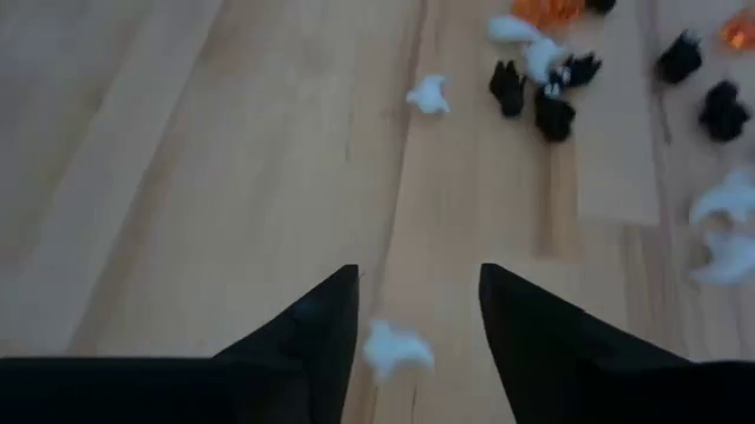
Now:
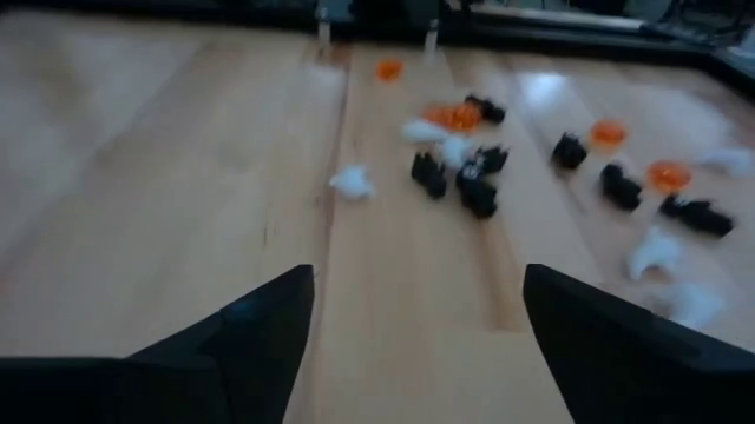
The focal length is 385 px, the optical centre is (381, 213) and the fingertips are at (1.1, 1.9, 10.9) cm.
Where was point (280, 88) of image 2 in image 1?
out of view
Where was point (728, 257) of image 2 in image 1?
out of view
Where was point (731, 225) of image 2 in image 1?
out of view
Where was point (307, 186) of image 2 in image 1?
[385, 99]
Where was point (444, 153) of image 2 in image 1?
[529, 60]
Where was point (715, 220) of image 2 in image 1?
out of view
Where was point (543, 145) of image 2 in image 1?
[651, 46]
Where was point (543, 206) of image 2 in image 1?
[623, 131]
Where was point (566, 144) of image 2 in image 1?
[681, 49]
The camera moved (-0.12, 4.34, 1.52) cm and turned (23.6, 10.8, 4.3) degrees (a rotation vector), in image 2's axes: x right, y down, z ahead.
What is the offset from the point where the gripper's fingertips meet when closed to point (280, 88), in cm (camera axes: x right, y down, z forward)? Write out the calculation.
In image 1: out of view, so can't triangulate
Depth by eye ≈ 29.5 cm
Right of the camera = (x − centre x) × depth / focal length = (280 − 381) × 29.5 / 385 = -7.7 cm
Down from the camera = (y − centre y) × depth / focal length = (88 − 213) × 29.5 / 385 = -9.6 cm
Offset = (right, down, depth) − fingertips = (-7.7, -9.6, 29.5) − (1.1, 1.9, 10.9) = (-8.8, -11.5, 18.6) cm
Would the fingertips close on that exact spot? no
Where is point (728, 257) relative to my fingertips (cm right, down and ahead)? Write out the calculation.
In image 1: out of view, so can't triangulate
Depth by eye ≈ 20.6 cm
Right of the camera ≈ 18.8 cm
Down from the camera ≈ 2.4 cm
Offset = (right, down, depth) − fingertips = (18.8, 2.4, 20.6) − (1.1, 1.9, 10.9) = (17.7, 0.5, 9.7) cm
Would the fingertips close on that exact spot? no
